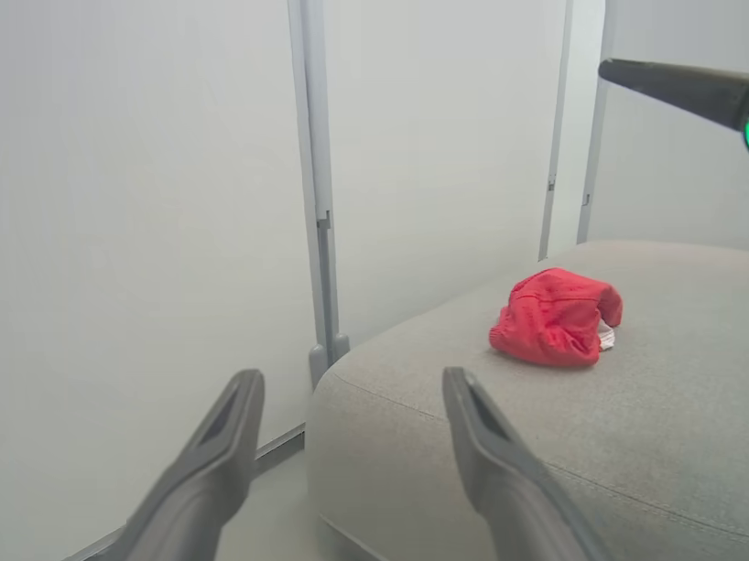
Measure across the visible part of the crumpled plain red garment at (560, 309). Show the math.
True size ≈ 11.0 cm
Opposite edges: (542, 366), (572, 273)
Apparent size = √((572 − 542)² + (366 − 273)²) = 98 px
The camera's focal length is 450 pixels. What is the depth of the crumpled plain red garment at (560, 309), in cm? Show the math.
Depth = focal length × true size / apparent size = 450 × 11.0 / 98 = 50.5 cm
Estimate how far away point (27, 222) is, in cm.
49.5
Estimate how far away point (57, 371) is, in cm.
55.5
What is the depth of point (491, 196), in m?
1.31
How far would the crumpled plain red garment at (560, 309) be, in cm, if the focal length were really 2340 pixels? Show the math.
Depth = focal length × true size / apparent size = 2340 × 11.0 / 98 = 262.7 cm
